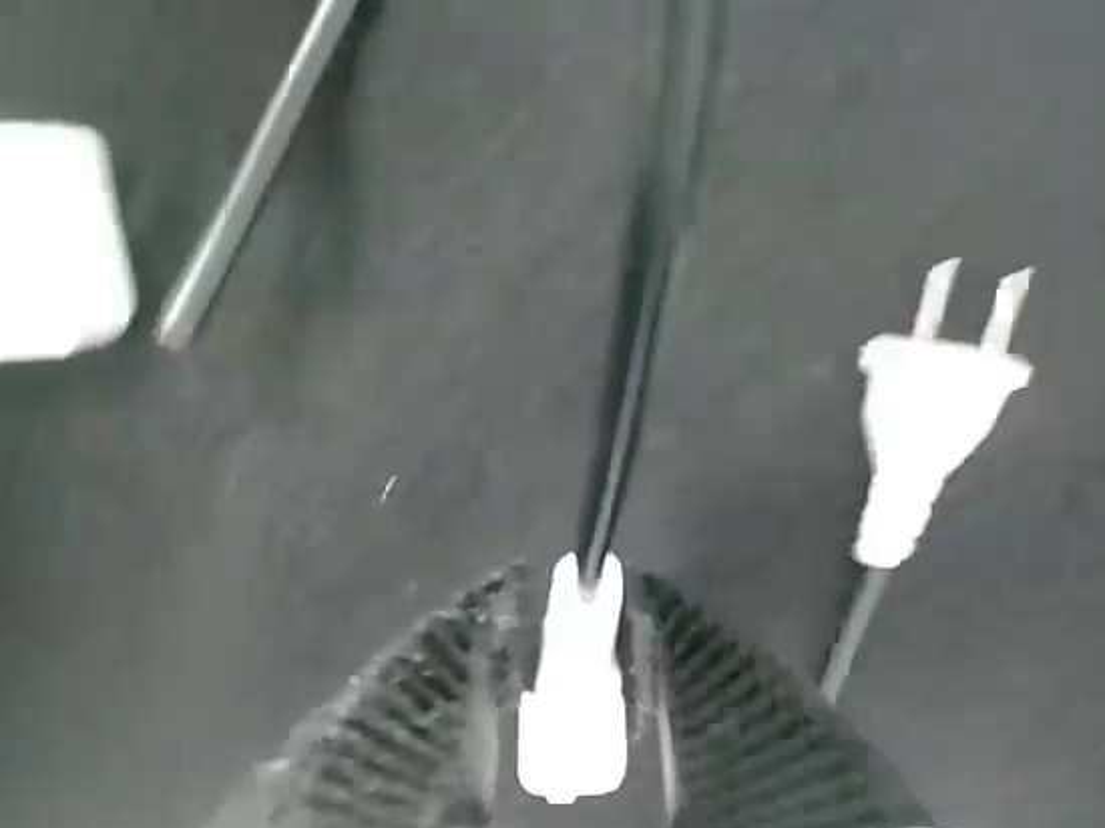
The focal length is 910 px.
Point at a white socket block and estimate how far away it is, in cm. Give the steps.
Location: (69, 300)
Edges: (68, 125), (68, 354)
Size in the image = 354 − 125 = 229 px
Physical size ≈ 3.6 cm
Distance from the camera = focal length × physical size / size in the image = 910 × 3.6 / 229 = 14.3 cm
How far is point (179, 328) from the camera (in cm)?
15.7
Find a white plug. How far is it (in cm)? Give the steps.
Location: (939, 392)
Edges: (859, 357), (981, 439)
Size in the image = √((981 − 859)² + (439 − 357)²) = 147 px
Physical size ≈ 2.8 cm
Distance from the camera = focal length × physical size / size in the image = 910 × 2.8 / 147 = 17.3 cm
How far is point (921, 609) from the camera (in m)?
0.183
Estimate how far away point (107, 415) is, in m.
0.161
